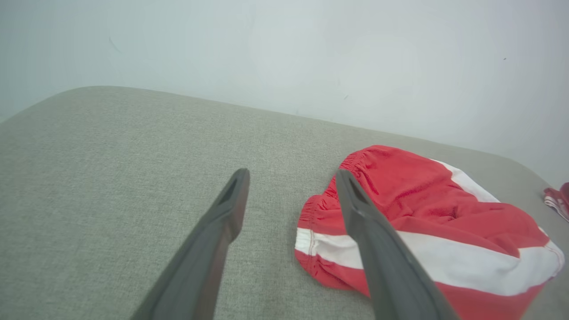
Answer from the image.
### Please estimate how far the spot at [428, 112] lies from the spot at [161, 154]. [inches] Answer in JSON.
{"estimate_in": 27.3}

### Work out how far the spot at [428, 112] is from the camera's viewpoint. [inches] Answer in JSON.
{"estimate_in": 25.0}

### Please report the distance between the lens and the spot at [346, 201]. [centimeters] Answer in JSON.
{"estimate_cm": 8.6}

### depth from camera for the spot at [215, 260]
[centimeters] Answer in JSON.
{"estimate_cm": 6.5}

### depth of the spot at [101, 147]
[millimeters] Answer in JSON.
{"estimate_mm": 252}

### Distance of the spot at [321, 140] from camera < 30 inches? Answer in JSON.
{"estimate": true}

